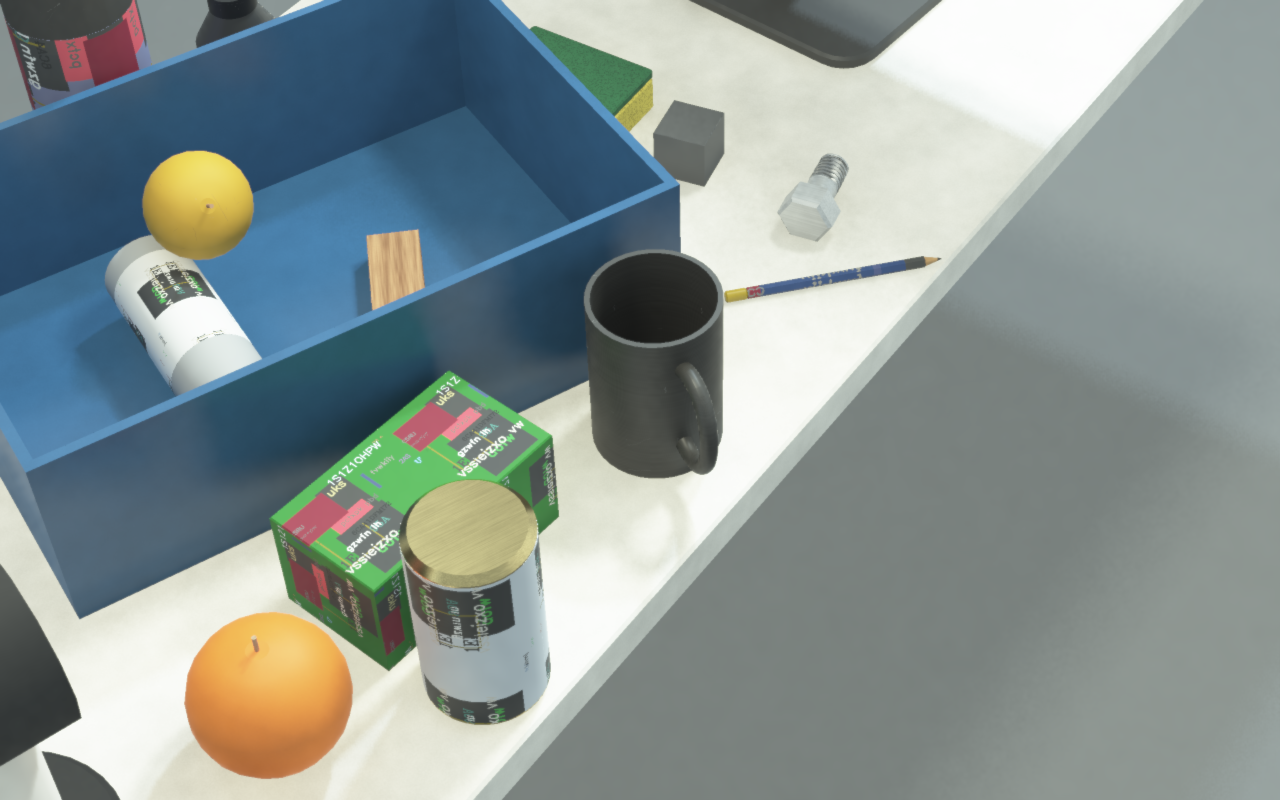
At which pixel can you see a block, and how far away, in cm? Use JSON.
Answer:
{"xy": [690, 142], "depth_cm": 132.2}

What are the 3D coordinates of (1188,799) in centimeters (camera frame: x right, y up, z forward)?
(50.5, -36.8, 195.5)

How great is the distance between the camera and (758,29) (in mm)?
1443

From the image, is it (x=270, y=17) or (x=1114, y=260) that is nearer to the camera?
(x=270, y=17)

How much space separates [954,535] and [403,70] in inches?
39.70

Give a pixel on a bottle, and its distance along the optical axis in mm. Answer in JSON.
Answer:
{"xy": [176, 315], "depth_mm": 1202}

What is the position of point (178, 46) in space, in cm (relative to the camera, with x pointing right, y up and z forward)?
(-59.7, 45.7, 274.7)

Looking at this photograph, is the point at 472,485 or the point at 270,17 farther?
the point at 270,17

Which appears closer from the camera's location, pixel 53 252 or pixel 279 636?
pixel 279 636

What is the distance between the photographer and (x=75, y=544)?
1.089 metres

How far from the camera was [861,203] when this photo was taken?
1331 millimetres

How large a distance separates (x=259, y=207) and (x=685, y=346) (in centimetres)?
36.1

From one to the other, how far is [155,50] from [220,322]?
5.384 feet

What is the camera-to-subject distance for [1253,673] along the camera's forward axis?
2048 millimetres

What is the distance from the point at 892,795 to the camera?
1.966 m

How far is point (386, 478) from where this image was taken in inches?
43.19

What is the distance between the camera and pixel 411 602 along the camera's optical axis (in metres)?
1.025

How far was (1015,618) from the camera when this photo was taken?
209.9cm

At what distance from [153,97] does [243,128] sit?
6.9 cm
